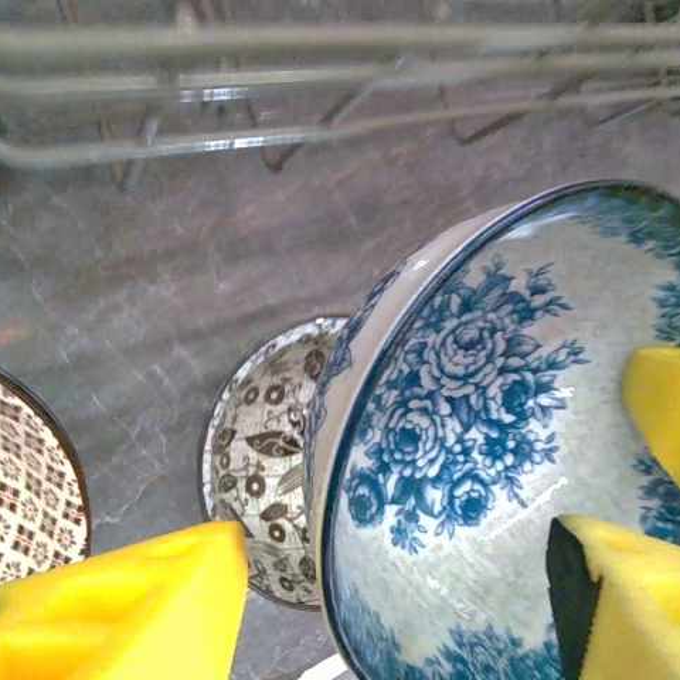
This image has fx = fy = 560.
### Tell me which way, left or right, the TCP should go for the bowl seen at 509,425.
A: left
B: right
B: right

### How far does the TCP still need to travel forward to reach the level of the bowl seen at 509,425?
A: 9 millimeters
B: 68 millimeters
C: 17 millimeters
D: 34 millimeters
B: 68 millimeters

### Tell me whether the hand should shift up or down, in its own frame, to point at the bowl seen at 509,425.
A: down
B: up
A: down

